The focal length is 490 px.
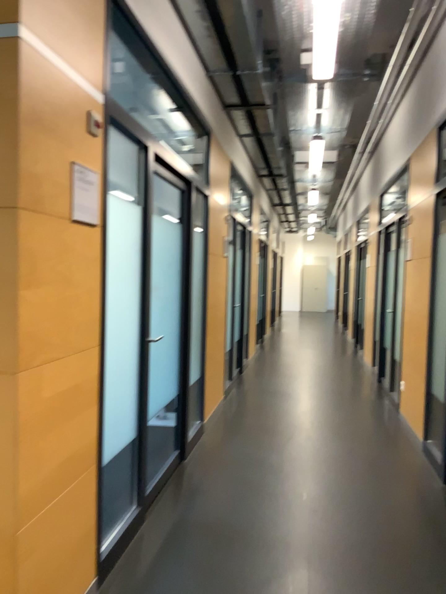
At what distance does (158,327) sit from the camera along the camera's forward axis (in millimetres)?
3188

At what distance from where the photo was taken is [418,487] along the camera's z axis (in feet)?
10.7

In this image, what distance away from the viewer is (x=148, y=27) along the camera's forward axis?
2.82m

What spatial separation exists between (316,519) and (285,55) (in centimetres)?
341

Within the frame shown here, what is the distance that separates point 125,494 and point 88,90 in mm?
2353

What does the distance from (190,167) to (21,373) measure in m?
2.84

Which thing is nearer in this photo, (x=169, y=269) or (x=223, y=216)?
(x=169, y=269)

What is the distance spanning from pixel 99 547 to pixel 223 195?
344cm

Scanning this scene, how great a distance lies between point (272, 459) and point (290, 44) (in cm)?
321

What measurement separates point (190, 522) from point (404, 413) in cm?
260

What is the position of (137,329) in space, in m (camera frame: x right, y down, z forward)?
(-0.45, 0.18, 2.53)

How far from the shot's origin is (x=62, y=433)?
5.89 ft

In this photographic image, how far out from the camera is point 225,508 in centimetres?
294

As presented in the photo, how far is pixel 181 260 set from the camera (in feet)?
11.6

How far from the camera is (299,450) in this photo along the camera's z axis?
3.90 meters

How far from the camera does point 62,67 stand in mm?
1712

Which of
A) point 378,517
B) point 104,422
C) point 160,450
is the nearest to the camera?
point 104,422

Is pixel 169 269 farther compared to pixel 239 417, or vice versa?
pixel 239 417

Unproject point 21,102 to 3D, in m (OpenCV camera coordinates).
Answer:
(-0.61, -0.58, 1.49)

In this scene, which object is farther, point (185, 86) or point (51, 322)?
point (185, 86)

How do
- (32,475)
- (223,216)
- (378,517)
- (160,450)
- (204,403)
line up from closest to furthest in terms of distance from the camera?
(32,475) → (378,517) → (160,450) → (204,403) → (223,216)

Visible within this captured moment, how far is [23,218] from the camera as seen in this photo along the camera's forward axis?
4.99ft

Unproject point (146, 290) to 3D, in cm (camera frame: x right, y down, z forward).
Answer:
(-42, -3, 269)
